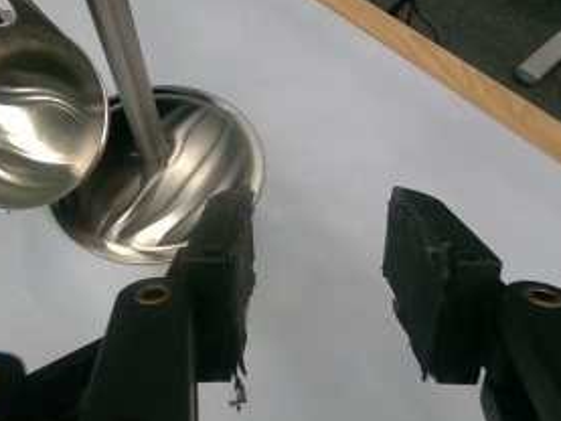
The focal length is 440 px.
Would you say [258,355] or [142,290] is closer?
[142,290]

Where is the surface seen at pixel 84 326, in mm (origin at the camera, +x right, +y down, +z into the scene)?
(-113, 67, 253)

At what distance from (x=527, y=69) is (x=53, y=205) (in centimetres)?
136.6

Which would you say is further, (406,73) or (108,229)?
(406,73)

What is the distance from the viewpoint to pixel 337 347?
25.7 centimetres

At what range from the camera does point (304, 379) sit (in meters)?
0.247

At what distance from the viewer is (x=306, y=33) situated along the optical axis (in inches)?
15.18

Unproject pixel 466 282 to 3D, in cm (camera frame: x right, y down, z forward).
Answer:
(3.1, 1.2, 7.4)

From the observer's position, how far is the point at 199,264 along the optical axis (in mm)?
74

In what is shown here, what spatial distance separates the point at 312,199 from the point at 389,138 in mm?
83

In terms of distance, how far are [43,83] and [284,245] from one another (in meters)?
0.165

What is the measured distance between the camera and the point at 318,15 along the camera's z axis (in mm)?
398

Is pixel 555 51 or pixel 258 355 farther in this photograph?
pixel 555 51

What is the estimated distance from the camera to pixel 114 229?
0.279m

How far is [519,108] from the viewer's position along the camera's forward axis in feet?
1.270

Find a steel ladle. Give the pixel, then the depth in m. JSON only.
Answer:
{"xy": [15, 122], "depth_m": 0.177}

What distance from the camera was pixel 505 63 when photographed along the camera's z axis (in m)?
1.324

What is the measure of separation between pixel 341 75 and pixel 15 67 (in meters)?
0.252
